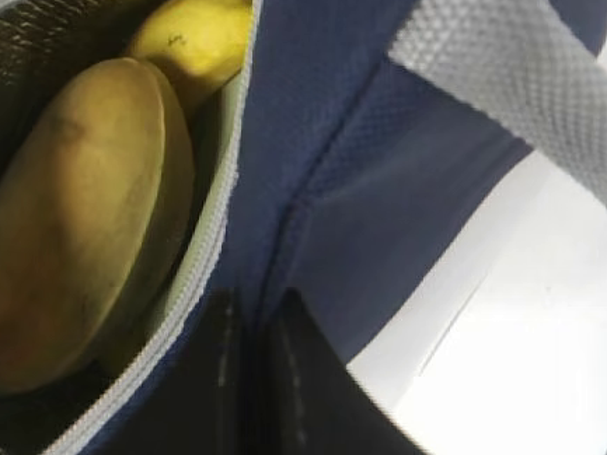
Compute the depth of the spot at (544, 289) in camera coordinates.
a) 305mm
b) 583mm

a)

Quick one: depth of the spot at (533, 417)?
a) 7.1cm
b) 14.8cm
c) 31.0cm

c)

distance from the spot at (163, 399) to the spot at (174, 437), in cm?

0.8cm

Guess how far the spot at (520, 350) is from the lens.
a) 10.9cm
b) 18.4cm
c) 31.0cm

c)

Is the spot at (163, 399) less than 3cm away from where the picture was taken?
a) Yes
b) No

b)

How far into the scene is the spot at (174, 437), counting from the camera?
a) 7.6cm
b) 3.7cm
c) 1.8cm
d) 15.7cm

a)

